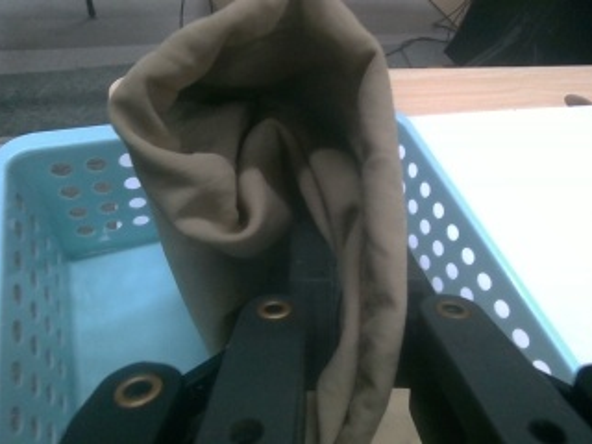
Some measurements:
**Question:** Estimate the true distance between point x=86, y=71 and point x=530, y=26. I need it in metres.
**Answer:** 1.490

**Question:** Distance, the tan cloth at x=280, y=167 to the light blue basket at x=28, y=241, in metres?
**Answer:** 0.138

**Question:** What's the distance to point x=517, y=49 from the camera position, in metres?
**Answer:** 1.425

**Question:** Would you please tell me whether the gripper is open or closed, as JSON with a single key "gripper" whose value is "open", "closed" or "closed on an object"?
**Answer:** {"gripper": "closed on an object"}

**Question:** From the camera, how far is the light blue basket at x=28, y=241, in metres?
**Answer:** 0.180

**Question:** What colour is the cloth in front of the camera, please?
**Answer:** The cloth is a brownish tan colour.

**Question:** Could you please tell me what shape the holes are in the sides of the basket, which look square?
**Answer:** The holes in the sides of the basket are actually rounded, not square.

